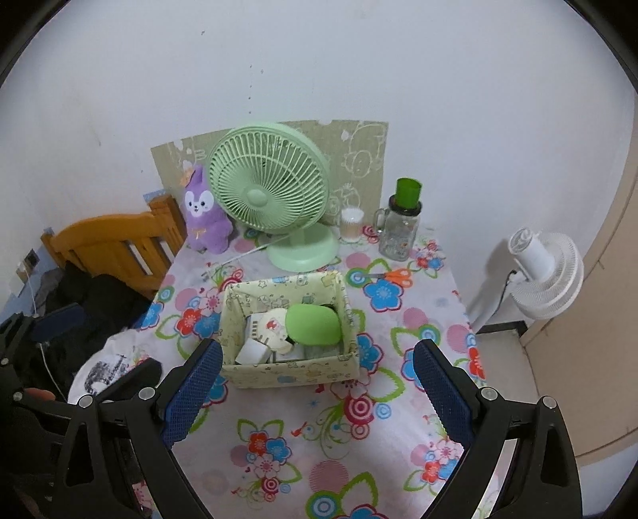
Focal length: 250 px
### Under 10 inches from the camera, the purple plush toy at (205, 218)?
No

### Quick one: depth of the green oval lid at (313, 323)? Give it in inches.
15.1 inches

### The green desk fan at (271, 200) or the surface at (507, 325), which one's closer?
The green desk fan at (271, 200)

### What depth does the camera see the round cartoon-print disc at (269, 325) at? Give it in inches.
15.6 inches

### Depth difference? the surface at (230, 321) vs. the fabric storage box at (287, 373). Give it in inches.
2.3 inches

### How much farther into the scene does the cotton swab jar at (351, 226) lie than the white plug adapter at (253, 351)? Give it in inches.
8.4 inches

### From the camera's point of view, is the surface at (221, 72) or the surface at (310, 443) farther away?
The surface at (221, 72)

